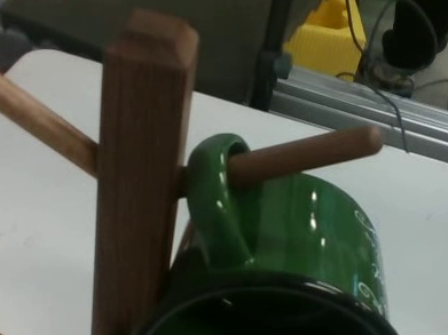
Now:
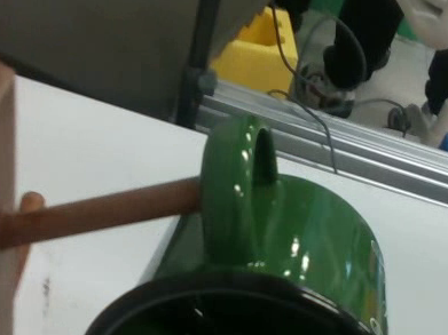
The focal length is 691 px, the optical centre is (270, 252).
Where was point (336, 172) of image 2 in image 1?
[407, 153]
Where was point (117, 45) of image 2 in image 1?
hidden
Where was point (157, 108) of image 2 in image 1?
[232, 92]
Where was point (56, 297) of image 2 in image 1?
hidden
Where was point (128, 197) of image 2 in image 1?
[297, 147]
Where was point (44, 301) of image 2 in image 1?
hidden
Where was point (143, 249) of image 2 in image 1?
hidden
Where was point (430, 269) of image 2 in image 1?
out of view
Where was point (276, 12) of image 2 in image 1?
out of view
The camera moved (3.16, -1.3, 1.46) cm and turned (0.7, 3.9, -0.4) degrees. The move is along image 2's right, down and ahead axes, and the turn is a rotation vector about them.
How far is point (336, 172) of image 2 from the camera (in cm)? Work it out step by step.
In image 1: (407, 153)
Lens distortion: small
Corrected for the turn = (407, 153) rotated by (-0.7, -3.9, 0.4) degrees = (359, 163)
Shift in x = 359 - 336 = 23 px
Pixels from centre = 359 - 270 = 89 px
Depth = (focal length * move right - pixels from centre * move ahead) / shift = (691 * 3.16 - 89 * 1.46) / 23 = (2183.56 - 129.94) / 23 = 2053.62 / 23 = 89.3 cm
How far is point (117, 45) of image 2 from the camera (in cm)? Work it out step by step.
In image 1: hidden, so can't triangulate
Estimated depth ~ 86.8 cm
